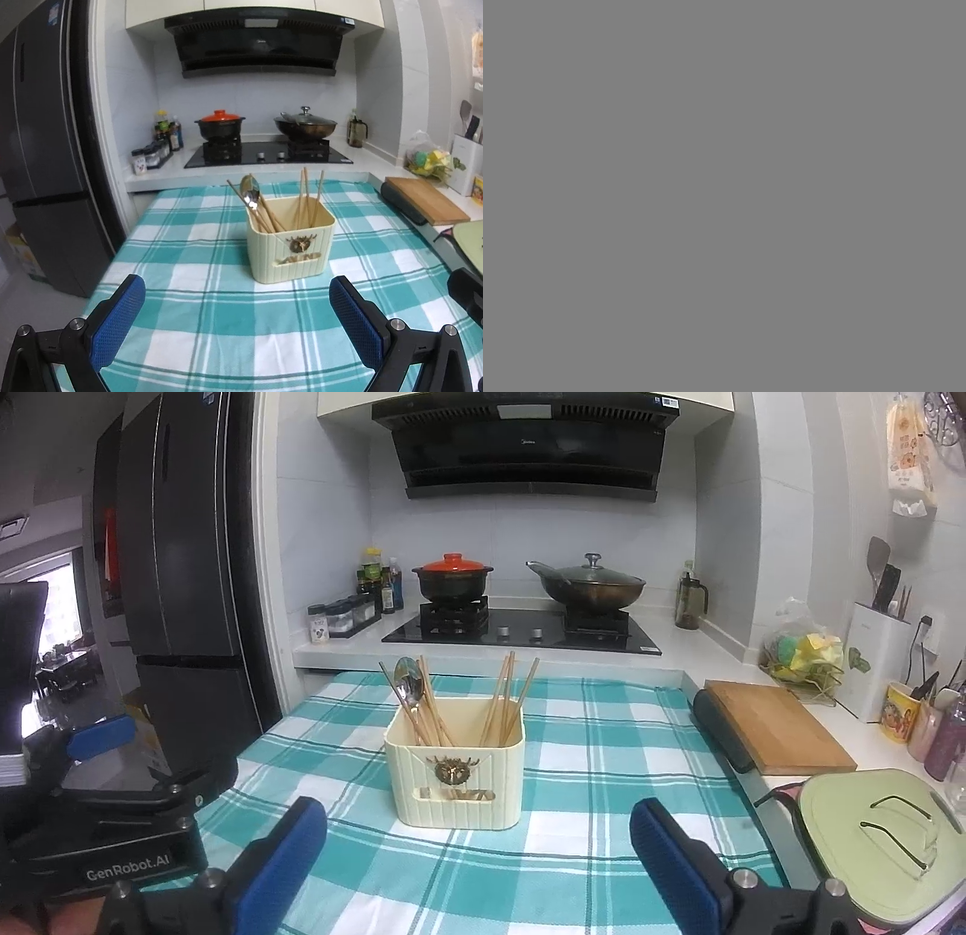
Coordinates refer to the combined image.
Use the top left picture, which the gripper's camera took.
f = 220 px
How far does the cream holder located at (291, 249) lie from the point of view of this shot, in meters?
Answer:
That's 0.374 m.
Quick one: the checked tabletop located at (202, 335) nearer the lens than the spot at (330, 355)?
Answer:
No
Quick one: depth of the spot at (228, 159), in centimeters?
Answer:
About 98.3 cm from the camera.
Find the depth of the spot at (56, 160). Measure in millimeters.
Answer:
Roughly 723 mm from the viewpoint.
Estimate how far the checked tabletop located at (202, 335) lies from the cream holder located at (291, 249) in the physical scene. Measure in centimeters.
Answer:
Best guess: 21.4 cm.
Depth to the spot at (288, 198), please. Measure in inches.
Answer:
It's about 18.6 in away.
